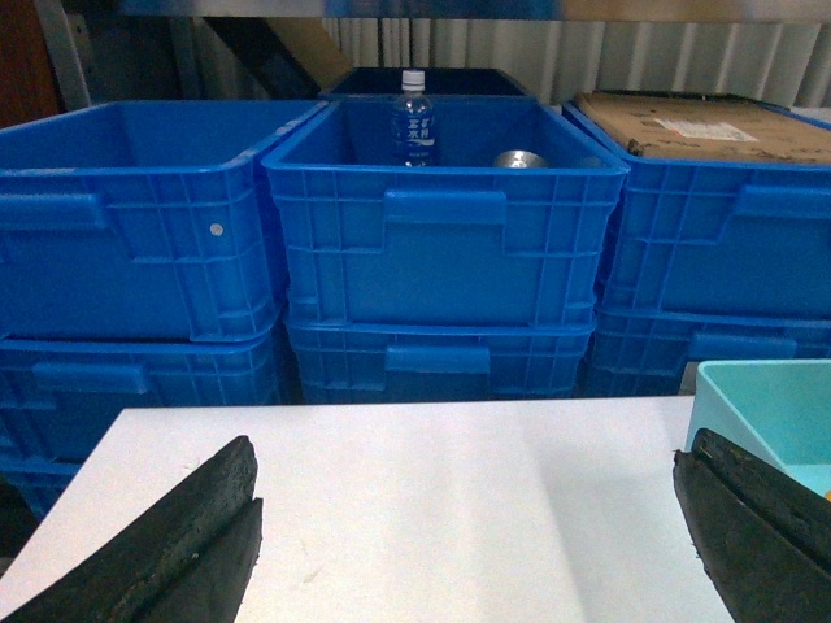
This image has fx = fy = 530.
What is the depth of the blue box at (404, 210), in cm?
47.0
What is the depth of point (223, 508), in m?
0.09
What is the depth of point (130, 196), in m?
0.42
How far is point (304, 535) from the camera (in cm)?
37.8
